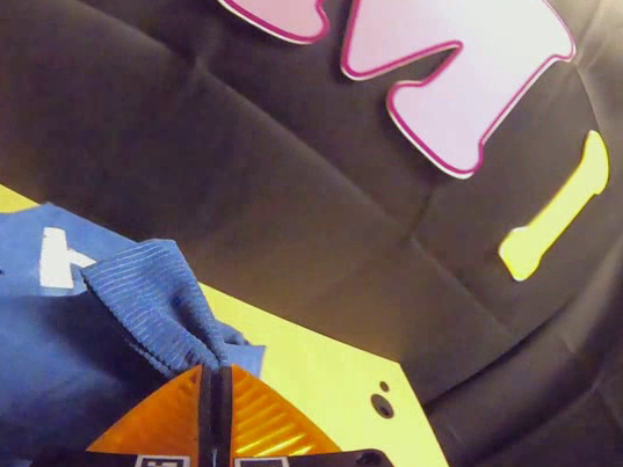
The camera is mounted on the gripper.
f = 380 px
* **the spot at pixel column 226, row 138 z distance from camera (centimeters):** 34.1
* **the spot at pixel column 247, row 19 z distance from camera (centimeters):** 27.1
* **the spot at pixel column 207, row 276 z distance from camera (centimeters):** 43.2
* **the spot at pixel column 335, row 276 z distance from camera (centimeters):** 47.5
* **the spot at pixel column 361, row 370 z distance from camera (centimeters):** 55.2
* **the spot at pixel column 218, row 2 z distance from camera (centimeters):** 25.7
